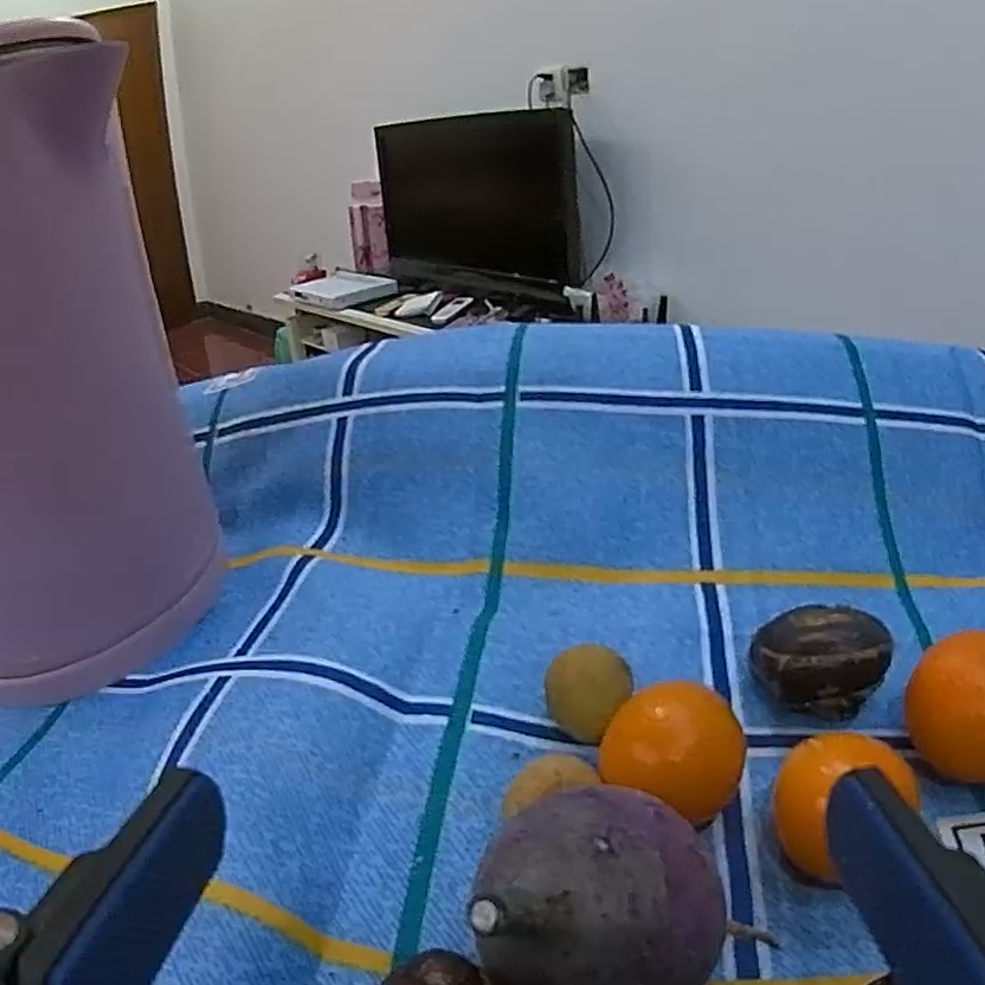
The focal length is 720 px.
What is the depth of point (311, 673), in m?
0.209
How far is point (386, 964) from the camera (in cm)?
14.3
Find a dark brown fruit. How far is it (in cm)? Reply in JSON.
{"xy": [818, 657], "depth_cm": 19.1}
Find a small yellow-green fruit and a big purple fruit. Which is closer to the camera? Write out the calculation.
Small yellow-green fruit: pixel (587, 693), depth ≈ 19.5 cm
Big purple fruit: pixel (604, 914), depth ≈ 11.2 cm
Depths: 11.2 < 19.5
Closer to the camera: big purple fruit
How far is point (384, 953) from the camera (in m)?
0.146
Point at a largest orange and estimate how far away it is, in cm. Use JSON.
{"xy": [979, 706], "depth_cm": 16.4}
